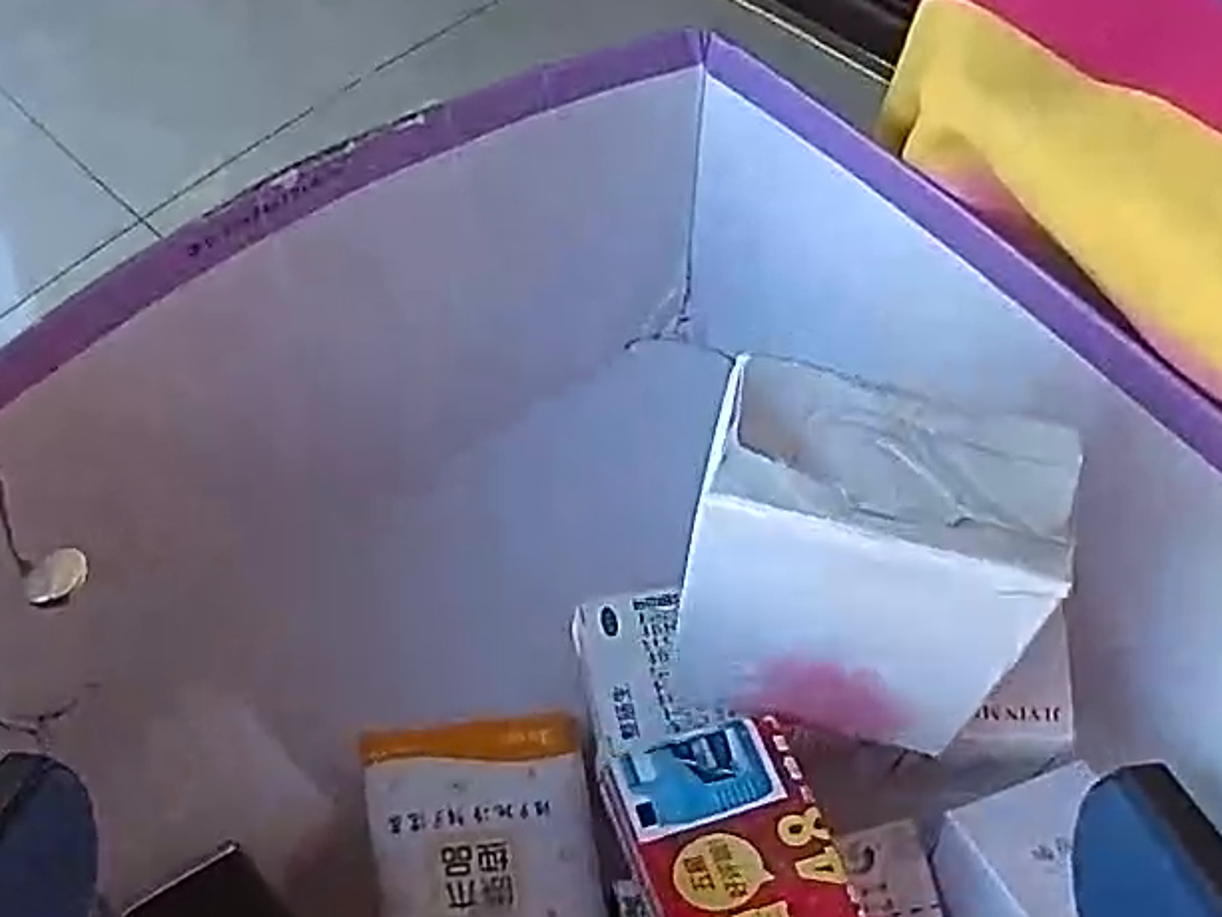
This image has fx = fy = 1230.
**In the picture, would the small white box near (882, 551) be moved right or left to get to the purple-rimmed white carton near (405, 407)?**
left

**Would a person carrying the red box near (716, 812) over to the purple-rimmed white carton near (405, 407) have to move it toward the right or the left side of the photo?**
left

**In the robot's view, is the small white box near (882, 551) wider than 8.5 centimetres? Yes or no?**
no

